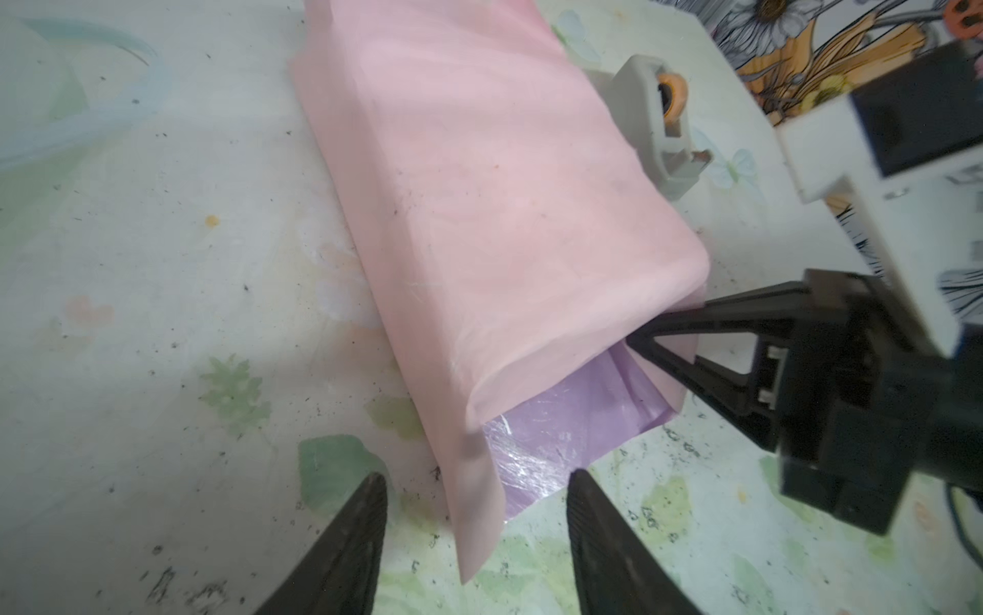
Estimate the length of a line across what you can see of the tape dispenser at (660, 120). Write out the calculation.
True span ≈ 11.9 cm
Edges: (627, 60), (695, 182)
Apparent span = √((695 - 627)² + (182 - 60)²) = 140 px
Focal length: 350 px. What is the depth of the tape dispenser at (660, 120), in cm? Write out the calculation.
Depth = focal length · true span / apparent span = 350 · 11.9 / 140 = 29.8 cm
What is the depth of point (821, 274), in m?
0.167
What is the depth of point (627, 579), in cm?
6.6
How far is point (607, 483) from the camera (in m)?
0.196
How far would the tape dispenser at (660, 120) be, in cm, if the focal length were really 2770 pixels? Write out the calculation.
Depth = focal length · true span / apparent span = 2770 · 11.9 / 140 = 235.4 cm
